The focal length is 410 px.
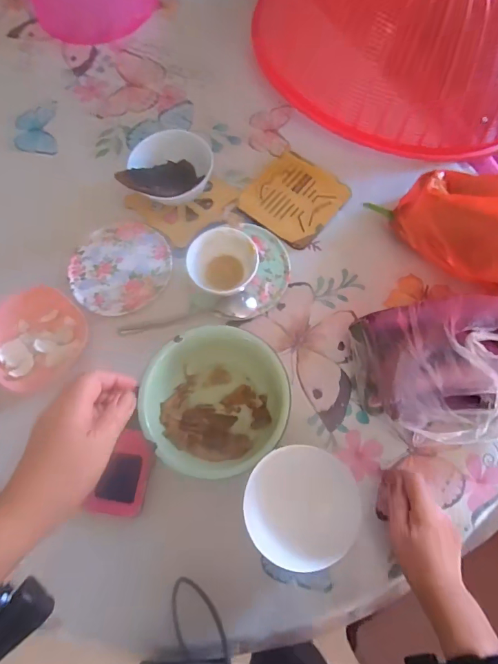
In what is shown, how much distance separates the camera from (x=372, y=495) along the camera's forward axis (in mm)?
530

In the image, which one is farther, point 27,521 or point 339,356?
point 339,356

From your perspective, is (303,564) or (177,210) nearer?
(303,564)

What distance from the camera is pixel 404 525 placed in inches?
17.96

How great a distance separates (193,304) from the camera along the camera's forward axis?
2.044 ft

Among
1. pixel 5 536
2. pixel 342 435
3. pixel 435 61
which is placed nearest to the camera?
pixel 5 536

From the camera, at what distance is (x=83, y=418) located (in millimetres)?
329

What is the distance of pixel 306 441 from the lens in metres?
0.55

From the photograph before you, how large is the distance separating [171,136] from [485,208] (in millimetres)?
466

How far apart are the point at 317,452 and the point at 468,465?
0.23 meters

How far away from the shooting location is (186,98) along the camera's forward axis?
78.0 centimetres

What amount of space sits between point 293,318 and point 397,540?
12.21 inches

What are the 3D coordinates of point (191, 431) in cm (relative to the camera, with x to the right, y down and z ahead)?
(-7.6, 13.0, 53.8)

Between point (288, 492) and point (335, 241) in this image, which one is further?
point (335, 241)

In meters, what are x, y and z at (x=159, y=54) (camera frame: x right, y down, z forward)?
(-0.184, -0.572, 0.837)

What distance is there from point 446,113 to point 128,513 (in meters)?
0.76

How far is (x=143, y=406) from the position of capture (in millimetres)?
523

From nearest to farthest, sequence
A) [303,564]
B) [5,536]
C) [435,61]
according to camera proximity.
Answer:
[5,536], [303,564], [435,61]

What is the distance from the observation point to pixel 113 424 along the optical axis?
1.136 ft

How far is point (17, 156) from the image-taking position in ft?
2.43

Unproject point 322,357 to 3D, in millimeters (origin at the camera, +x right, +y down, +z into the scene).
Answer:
(106, 36, 593)

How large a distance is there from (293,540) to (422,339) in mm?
279

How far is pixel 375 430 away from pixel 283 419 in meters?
0.14
